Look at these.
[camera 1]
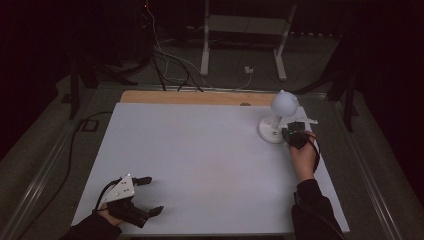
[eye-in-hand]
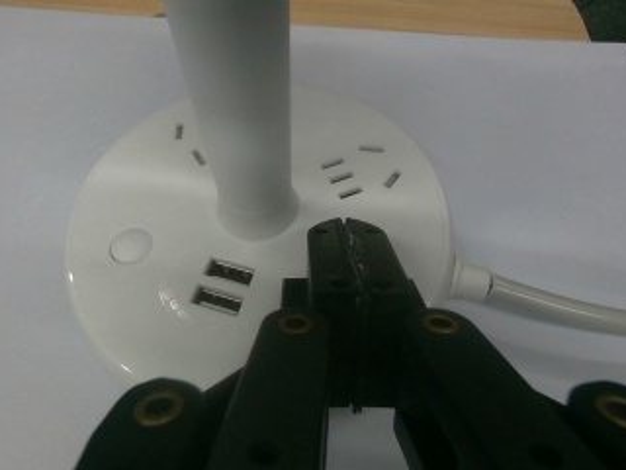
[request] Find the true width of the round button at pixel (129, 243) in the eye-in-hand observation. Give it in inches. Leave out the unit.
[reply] 0.5
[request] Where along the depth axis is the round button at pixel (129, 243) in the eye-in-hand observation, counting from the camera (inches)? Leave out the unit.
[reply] 4.9
